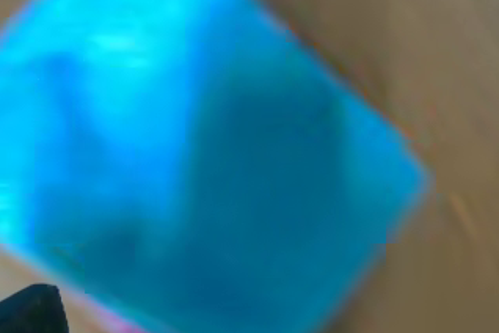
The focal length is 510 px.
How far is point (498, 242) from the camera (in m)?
0.376
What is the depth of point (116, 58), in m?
0.177
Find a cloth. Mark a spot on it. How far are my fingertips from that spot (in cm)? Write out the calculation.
Where the fingertips would meet: at (284, 306), depth ≈ 9.5 cm
Cloth: at (178, 157), depth ≈ 17.8 cm
Ahead = object depth - fingertip depth = 17.8 - 9.5 = 8.3 cm
Right of the fingertips ≈ -3.8 cm
Down from the fingertips ≈ -2.2 cm
Straight-line distance = sqrt(ahead^2 + right^2 + down^2) = sqrt(8.3^2 + (-3.8)^2 + (-2.2)^2) = 9.4 cm
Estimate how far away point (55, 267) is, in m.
0.166
